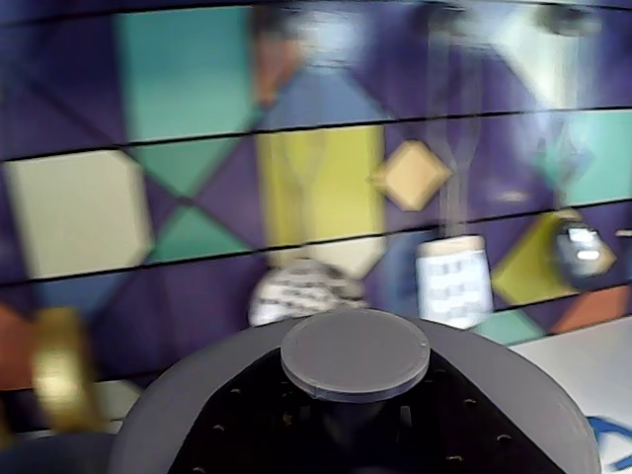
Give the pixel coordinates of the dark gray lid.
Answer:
[162, 414]

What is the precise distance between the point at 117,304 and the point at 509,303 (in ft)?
0.71

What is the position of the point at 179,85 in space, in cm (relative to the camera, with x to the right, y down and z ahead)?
(-6.9, -6.4, 27.7)

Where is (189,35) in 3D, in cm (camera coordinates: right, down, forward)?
(-6.4, -8.4, 27.1)

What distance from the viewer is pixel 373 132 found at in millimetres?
314

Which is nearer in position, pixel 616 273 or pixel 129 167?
pixel 129 167

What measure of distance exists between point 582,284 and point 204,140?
216 mm

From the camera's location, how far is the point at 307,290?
31.4cm

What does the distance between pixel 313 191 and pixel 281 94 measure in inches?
1.96

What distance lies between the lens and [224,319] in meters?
0.32

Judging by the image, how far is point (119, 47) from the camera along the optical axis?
264 mm

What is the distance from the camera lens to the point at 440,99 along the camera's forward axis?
1.045 ft

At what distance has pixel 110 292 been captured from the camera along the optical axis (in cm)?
29.9

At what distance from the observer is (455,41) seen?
1.014 ft

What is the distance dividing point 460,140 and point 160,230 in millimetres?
155

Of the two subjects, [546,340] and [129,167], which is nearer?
[129,167]

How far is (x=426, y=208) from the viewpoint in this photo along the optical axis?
338mm
